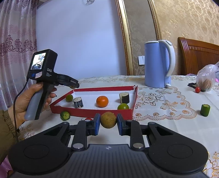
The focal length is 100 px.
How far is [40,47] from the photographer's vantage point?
116.3cm

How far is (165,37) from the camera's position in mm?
874

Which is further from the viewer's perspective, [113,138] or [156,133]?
[113,138]

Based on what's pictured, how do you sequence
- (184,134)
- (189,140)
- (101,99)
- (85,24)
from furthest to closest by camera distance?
1. (85,24)
2. (101,99)
3. (184,134)
4. (189,140)

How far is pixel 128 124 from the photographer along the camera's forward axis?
98 millimetres

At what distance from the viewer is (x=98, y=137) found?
0.223 m

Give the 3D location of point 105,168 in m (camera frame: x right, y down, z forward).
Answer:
(-0.001, 0.037, 0.039)

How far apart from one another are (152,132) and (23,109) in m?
0.252

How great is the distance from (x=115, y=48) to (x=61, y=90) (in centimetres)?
73.0

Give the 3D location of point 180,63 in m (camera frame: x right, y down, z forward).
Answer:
(0.818, -0.316, 0.925)

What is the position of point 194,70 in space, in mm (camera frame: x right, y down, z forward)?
(937, -226, 798)

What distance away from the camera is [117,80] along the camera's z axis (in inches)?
27.37

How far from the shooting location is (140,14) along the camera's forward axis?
803 mm

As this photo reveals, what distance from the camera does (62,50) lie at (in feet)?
3.750

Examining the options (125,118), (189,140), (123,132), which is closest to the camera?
(189,140)

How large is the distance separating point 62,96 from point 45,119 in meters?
0.143

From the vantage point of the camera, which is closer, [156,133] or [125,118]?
[156,133]

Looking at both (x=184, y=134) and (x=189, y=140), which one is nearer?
(x=189, y=140)

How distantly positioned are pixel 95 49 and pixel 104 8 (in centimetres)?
52.9

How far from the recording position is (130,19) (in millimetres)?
847

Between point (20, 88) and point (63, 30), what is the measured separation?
925 millimetres

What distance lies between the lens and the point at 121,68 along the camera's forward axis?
3.679 feet

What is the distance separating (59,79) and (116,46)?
3.147ft
